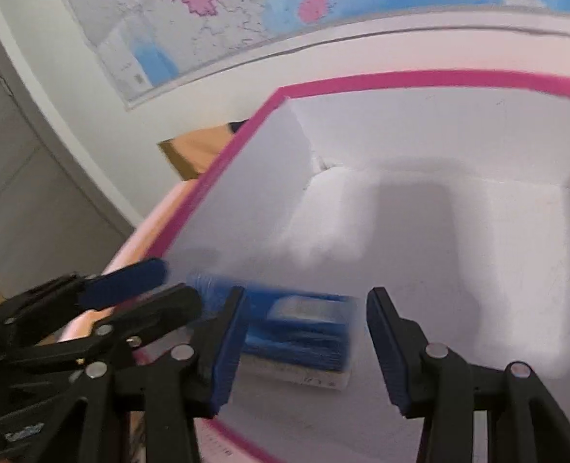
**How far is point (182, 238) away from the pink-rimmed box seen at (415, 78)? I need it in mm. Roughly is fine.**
202 millimeters.

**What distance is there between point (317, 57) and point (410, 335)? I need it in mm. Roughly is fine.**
274 millimeters.

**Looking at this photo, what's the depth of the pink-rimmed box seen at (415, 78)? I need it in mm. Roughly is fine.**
180 millimeters.

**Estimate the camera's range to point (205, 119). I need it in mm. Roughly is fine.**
448 millimeters.

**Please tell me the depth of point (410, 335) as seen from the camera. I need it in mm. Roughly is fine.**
85 millimeters.

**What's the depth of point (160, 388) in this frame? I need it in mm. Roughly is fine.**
65 millimeters.

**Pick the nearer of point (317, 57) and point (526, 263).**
Point (526, 263).

